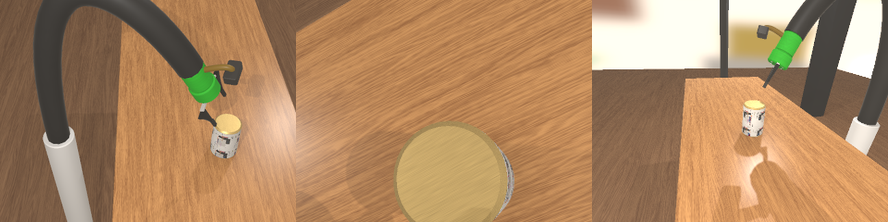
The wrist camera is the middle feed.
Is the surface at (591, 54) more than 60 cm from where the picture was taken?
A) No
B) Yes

A)

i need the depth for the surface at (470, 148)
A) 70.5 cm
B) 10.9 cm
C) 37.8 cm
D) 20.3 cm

D)

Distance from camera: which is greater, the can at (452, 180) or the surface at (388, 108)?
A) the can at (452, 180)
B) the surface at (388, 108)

B)

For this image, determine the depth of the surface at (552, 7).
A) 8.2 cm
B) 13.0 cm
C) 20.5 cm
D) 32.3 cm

D)

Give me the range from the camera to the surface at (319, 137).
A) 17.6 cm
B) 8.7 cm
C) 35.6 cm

C)

